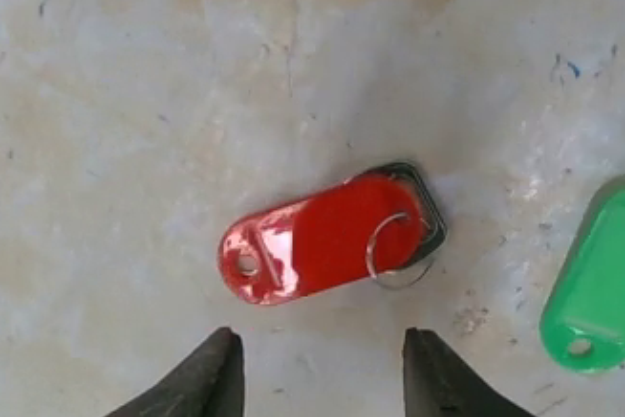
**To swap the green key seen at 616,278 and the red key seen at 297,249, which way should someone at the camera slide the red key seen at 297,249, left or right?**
right

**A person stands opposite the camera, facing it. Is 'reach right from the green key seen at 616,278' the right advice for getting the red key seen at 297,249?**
yes

